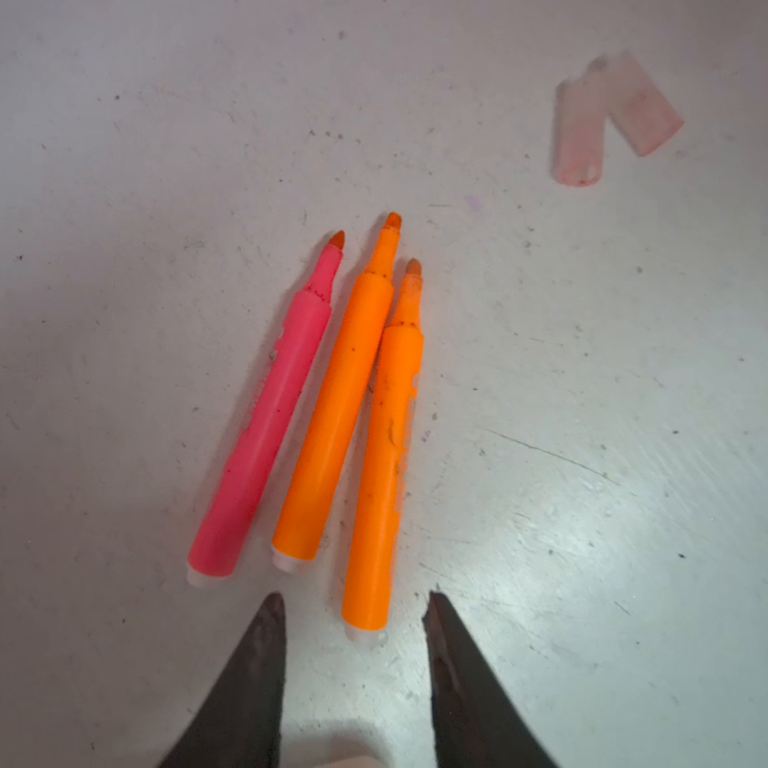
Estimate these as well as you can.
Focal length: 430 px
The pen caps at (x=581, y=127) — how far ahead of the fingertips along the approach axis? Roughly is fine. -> Around 5 inches to go.
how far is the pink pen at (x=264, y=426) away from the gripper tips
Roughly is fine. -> Distance is 3 inches.
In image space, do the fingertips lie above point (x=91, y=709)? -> Yes.
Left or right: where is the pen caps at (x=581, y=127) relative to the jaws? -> The answer is right.
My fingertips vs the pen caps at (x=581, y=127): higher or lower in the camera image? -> In the camera image, the fingertips appear lower than the pen caps at (x=581, y=127).
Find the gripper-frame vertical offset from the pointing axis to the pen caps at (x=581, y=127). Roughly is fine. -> Move the gripper 4 inches up.
